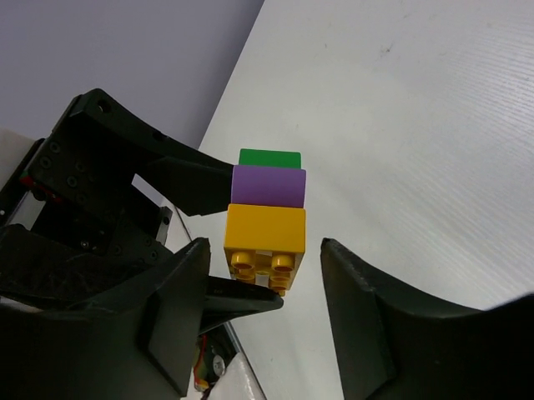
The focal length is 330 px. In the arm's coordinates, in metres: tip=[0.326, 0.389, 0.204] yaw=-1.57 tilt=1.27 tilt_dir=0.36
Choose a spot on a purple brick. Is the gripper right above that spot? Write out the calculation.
Purple brick: pixel (259, 185)
Spot straight below the gripper: (443, 261)
Offset right in the picture ~ 0.008 m, ignoring height (the point only appears left of the landing spot because of the viewpoint)
Offset up in the picture ~ 0.024 m
Picture right, in the arm's axes = (cos(yaw), sin(yaw)) = (cos(-1.57), sin(-1.57)) = (0.001, -1.000)
Picture up, in the arm's axes = (-sin(yaw), cos(yaw)) = (1.000, 0.001)
Move = offset right * picture right + offset up * picture up = 0.008 * (0.001, -1.000) + 0.024 * (1.000, 0.001) = (0.024, -0.008) m
New position = tip + move = (0.326, 0.389) + (0.024, -0.008) = (0.350, 0.381) m
Distance to move = sqrt(0.024**2 + (-0.008)**2) = 0.025 m
Lined up (within 0.02 m)? 0.025 >= 0.02, so no
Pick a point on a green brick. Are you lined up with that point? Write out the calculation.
Green brick: pixel (249, 157)
Spot straight below the gripper: (443, 261)
Offset right in the picture ~ -0.009 m
Offset up in the picture ~ 0.044 m
Picture right, in the arm's axes = (cos(yaw), sin(yaw)) = (cos(-1.57), sin(-1.57)) = (0.001, -1.000)
Picture up, in the arm's axes = (-sin(yaw), cos(yaw)) = (1.000, 0.001)
Move = offset right * picture right + offset up * picture up = -0.009 * (0.001, -1.000) + 0.044 * (1.000, 0.001) = (0.044, 0.009) m
New position = tip + move = (0.326, 0.389) + (0.044, 0.009) = (0.370, 0.398) m
Distance to move = sqrt(0.044**2 + 0.009**2) = 0.045 m
Lined up (within 0.02 m)? 0.045 >= 0.02, so no
